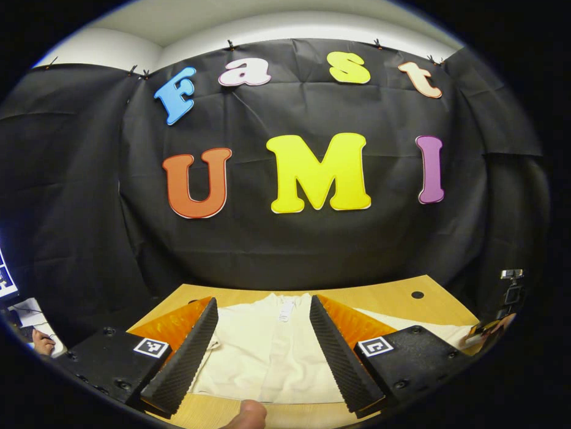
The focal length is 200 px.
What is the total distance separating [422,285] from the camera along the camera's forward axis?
586mm

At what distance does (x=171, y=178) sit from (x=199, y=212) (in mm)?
204

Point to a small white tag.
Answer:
[286,311]

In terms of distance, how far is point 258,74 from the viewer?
60.5 cm

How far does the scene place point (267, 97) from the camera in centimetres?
61.6

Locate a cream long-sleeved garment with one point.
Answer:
[262, 355]

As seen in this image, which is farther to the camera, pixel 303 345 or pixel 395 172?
pixel 395 172

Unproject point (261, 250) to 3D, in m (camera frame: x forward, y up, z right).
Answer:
(0.691, -0.147, -0.087)

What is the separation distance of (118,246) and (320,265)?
895 millimetres

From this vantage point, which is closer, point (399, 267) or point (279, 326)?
point (279, 326)

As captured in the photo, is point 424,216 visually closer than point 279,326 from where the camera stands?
No

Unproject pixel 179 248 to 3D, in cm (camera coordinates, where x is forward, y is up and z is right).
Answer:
(71.2, -16.0, -43.8)

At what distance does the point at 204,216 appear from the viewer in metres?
0.689

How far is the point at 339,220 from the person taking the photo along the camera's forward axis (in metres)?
0.647

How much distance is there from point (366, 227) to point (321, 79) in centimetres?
67.3

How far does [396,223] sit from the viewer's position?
63.7cm

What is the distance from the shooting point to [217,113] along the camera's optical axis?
0.640 m

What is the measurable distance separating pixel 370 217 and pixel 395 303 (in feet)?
1.159

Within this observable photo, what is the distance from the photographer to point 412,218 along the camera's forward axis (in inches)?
24.94

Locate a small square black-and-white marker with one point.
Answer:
(151, 347)
